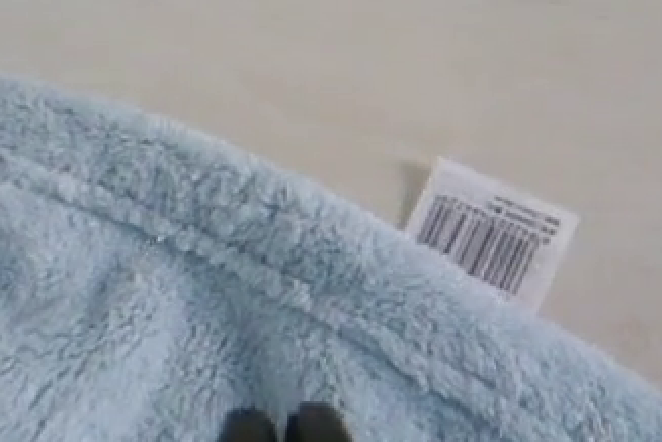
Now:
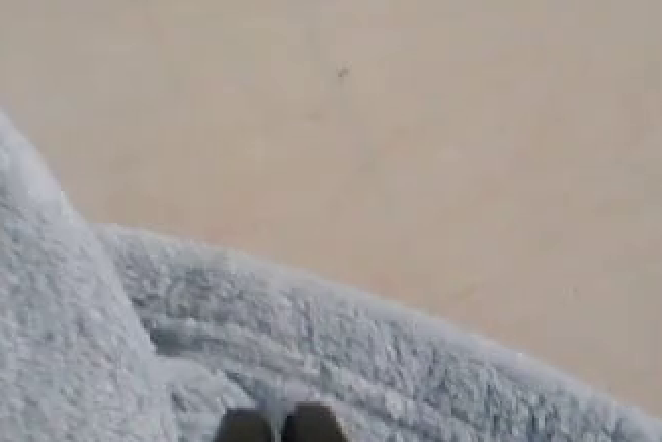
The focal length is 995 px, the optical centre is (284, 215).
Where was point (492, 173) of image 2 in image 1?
out of view
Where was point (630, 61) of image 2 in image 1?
out of view
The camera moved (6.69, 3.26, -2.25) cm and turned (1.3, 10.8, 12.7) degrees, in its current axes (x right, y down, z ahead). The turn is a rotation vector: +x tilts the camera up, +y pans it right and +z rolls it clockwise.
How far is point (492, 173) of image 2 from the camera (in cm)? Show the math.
Same point in image 1: out of view, so can't triangulate
Depth by eye: about 22.3 cm
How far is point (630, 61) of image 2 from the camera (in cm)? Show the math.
Same point in image 1: out of view, so can't triangulate
Depth by eye: about 23.0 cm
